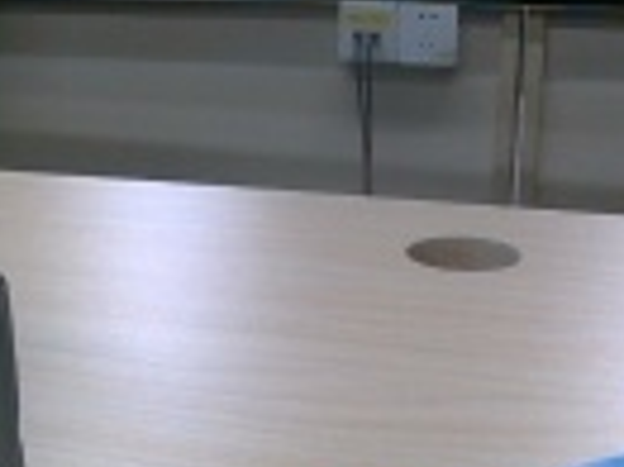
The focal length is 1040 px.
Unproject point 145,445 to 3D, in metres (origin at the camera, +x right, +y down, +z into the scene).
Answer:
(-0.046, 0.058, 0.283)

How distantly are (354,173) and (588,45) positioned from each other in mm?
377

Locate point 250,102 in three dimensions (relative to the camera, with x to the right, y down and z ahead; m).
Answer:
(-0.092, -0.195, 1.556)

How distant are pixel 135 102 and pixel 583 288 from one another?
1276mm

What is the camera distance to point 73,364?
1.098 feet

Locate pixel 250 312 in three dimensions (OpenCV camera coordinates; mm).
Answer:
(-23, 29, 382)

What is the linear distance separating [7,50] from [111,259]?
129.2cm

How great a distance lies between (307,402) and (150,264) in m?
0.148

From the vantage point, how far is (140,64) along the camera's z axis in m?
1.582

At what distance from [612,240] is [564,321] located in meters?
0.108

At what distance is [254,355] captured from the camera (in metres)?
0.343

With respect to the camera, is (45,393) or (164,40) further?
(164,40)

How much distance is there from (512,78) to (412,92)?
143mm

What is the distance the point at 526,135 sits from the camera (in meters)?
1.485

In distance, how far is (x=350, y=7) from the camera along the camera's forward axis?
4.815 feet

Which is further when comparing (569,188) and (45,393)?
(569,188)

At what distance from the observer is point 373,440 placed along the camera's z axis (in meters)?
0.285

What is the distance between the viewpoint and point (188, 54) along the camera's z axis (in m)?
1.557

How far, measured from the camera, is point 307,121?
5.053 ft

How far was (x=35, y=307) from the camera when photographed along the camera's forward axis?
385 mm
